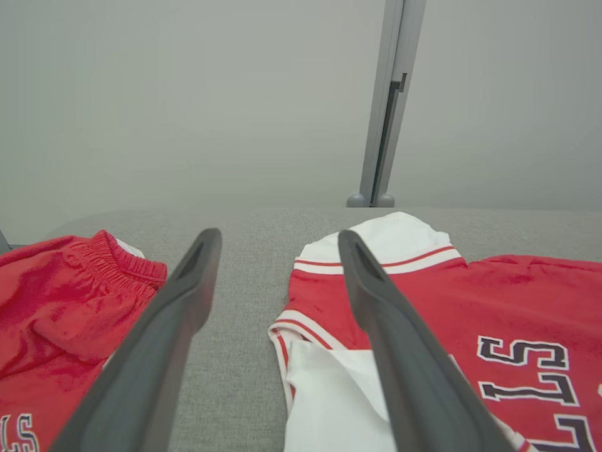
| far object the surface at x=73, y=371 vs the garment @ x=547, y=301 | The garment @ x=547, y=301. |
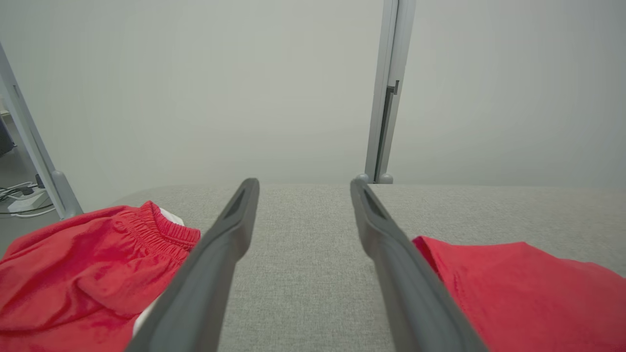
| far object the surface at x=353, y=151 vs the surface at x=450, y=331 | The surface at x=353, y=151. |
